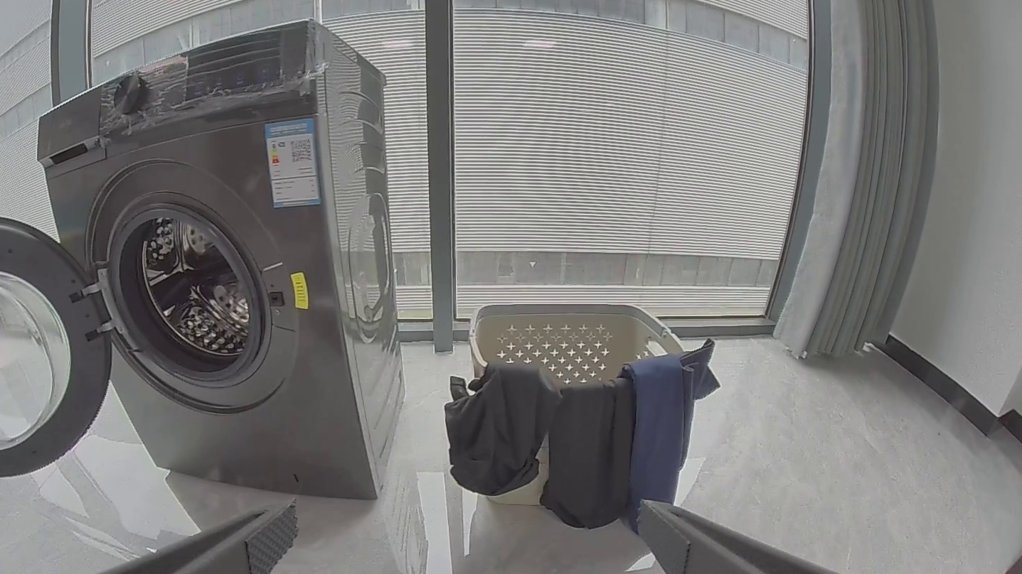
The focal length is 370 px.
Q1. Check this for me: is the dark clothes at [543, 428] wider than 30 centimeters? Return a boolean.
A1. false

Q2. From the dark clothes at [543, 428] to the laundry basket at [572, 344]: what is the 3D move in camera-relative left/right, up/down and forward/back?
A2. right 12.0 centimeters, up 11.5 centimeters, forward 24.7 centimeters

